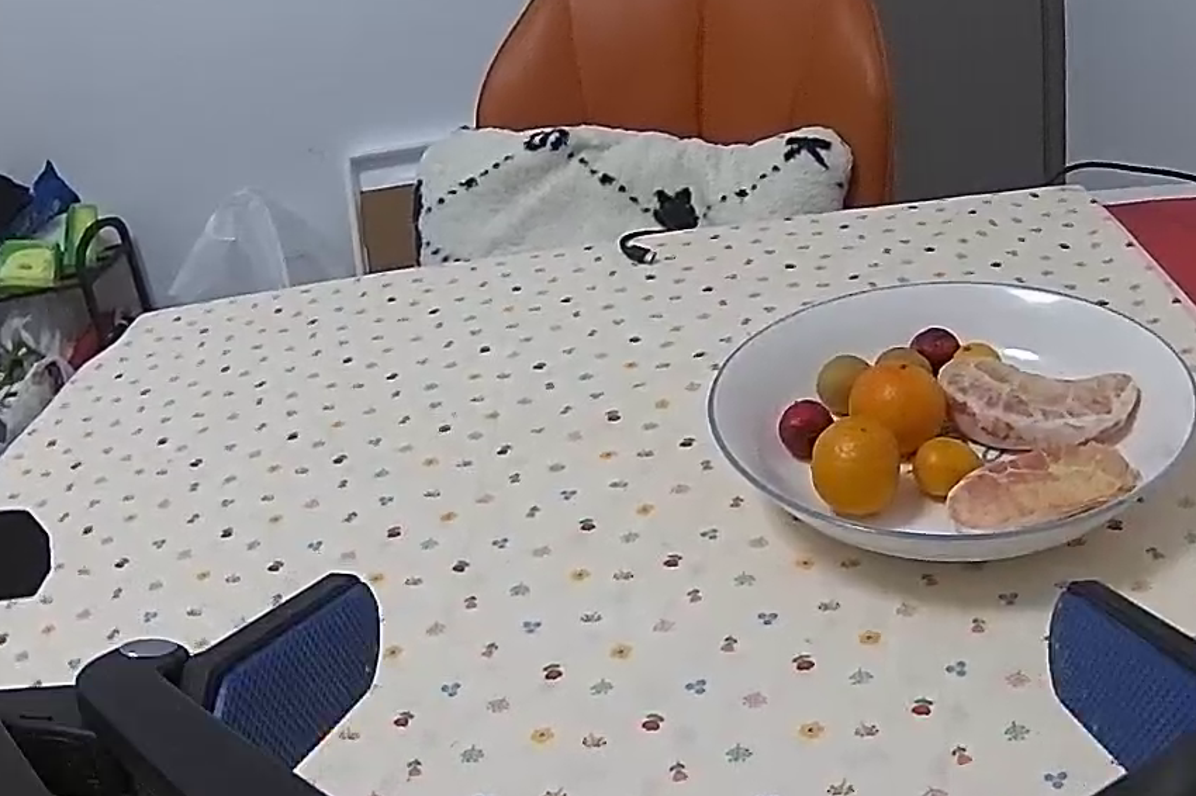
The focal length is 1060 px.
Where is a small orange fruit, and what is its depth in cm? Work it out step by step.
Location: (854, 461)
Endpoints: (811, 466), (898, 466)
Span in pixels = 898 − 811 = 87 px
Physical span ≈ 3.4 cm
Depth = focal length × physical span ÷ span in pixels = 1060 × 3.4 ÷ 87 = 41.4 cm
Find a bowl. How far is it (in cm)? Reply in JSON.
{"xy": [1041, 328], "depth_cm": 49.8}
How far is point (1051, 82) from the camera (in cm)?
196.7
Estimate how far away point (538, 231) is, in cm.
107.5
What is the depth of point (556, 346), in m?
0.60
